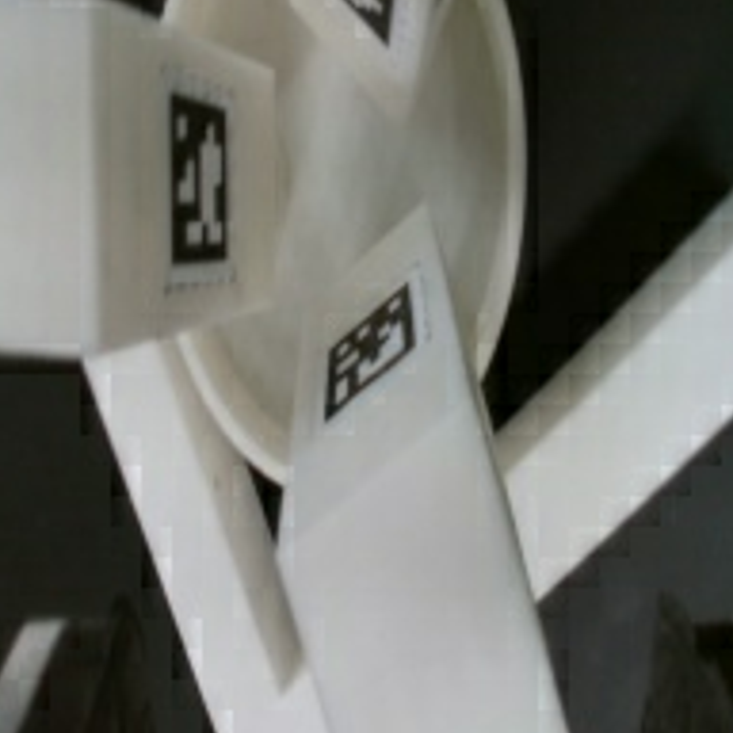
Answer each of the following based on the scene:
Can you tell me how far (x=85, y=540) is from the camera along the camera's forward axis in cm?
20.5

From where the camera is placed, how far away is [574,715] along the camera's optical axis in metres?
0.192

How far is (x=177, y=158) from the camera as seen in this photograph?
0.121m

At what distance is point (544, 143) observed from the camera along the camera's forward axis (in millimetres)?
179

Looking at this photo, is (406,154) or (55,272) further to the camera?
(406,154)

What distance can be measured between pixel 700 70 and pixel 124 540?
197 mm

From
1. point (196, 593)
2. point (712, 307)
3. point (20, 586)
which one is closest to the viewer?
point (712, 307)

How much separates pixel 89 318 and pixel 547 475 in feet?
0.365

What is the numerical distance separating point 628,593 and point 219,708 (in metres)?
0.124

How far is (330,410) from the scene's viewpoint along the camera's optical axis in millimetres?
117

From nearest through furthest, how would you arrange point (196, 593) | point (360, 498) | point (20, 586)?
point (360, 498)
point (196, 593)
point (20, 586)

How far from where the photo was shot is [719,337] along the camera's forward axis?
150mm

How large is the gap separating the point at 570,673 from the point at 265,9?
14.8 cm

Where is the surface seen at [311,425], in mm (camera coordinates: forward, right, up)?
(118, -11, -7)

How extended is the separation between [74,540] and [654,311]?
0.185 m

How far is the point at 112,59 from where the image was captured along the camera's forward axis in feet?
0.339

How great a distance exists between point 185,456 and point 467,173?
92 millimetres

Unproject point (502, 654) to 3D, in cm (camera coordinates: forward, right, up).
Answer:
(9.4, 2.1, -2.5)

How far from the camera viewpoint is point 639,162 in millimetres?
176

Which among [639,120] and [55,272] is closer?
[55,272]

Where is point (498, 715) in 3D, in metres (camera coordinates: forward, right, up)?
(0.095, 0.021, -0.031)

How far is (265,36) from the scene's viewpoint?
0.177 meters

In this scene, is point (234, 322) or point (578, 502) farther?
point (234, 322)
